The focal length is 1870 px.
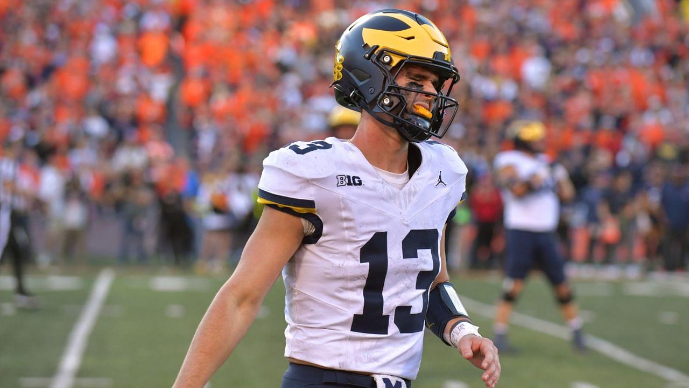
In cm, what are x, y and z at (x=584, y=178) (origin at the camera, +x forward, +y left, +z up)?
(3403, -437, 28)

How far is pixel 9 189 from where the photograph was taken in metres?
20.6

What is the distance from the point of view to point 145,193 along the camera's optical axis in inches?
1217

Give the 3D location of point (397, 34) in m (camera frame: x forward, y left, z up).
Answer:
(5.30, -0.15, 0.45)

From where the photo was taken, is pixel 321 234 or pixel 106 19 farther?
pixel 106 19

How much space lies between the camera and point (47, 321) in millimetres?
19062

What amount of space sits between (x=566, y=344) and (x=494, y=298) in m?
6.78

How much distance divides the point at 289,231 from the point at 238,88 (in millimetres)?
29726

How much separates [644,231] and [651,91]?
7.46 metres

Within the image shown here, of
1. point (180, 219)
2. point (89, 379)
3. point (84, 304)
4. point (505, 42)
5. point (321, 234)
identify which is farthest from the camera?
point (505, 42)

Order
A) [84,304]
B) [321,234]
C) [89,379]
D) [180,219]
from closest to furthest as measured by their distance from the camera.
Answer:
[321,234], [89,379], [84,304], [180,219]

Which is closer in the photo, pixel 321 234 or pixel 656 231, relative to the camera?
pixel 321 234

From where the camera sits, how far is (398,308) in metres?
5.20

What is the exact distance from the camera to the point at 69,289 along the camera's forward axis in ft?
79.3

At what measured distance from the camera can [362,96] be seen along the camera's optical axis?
17.6ft

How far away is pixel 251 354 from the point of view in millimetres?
15797

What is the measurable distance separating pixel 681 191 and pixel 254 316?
90.7 ft

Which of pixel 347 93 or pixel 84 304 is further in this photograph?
pixel 84 304

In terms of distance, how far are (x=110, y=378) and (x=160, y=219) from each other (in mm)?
17358

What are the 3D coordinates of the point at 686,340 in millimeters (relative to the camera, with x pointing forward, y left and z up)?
(18437, -3376, -1444)

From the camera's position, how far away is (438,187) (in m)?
5.49

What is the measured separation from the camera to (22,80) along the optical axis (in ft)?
107

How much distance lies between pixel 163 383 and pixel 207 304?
8373mm
